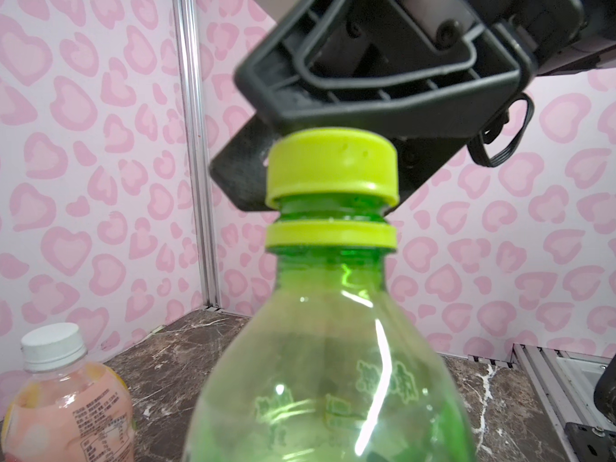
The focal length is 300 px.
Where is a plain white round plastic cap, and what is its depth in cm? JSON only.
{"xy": [53, 344], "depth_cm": 19.2}
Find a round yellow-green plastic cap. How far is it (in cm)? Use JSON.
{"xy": [331, 164], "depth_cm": 6.0}
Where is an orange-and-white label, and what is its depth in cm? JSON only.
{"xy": [71, 430], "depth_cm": 19.3}
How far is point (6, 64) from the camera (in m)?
0.41
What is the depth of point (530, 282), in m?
0.59
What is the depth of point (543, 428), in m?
0.41
